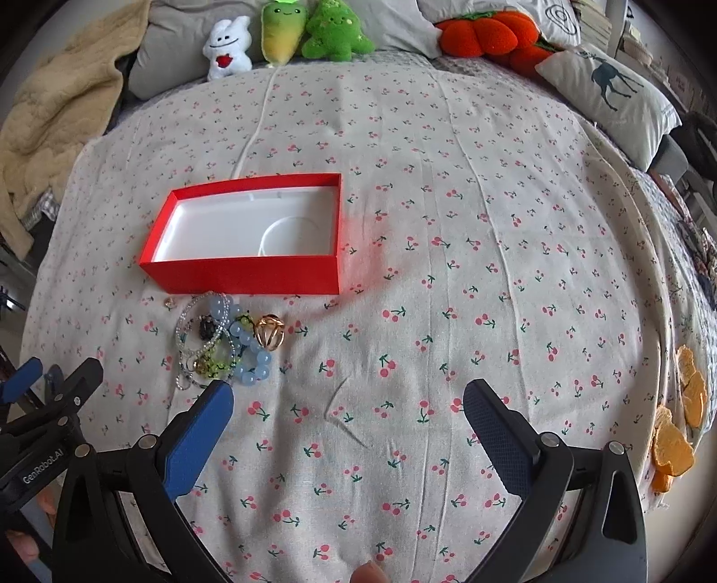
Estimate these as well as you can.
1. I'm trying to figure out if pixel x=315, y=271 or pixel x=479, y=150 is closer to the camera. Which?
Of pixel x=315, y=271 and pixel x=479, y=150, the one in front from the camera's view is pixel x=315, y=271.
2. For pixel x=261, y=257 and pixel x=356, y=115, which is farther from the camera?
Of pixel x=261, y=257 and pixel x=356, y=115, the one with the larger depth is pixel x=356, y=115.
3. Find the distance between pixel x=469, y=187 and the camera.
Looking through the camera, pixel x=469, y=187 is about 28.0 cm away.
4. How far would I have to move to get from pixel x=469, y=187 to pixel x=460, y=119 in a straight line?
Taking depth into account, pixel x=469, y=187 and pixel x=460, y=119 are 16.9 cm apart.
5. Check whether pixel x=460, y=119 lies at a greater depth than pixel x=536, y=177.
yes
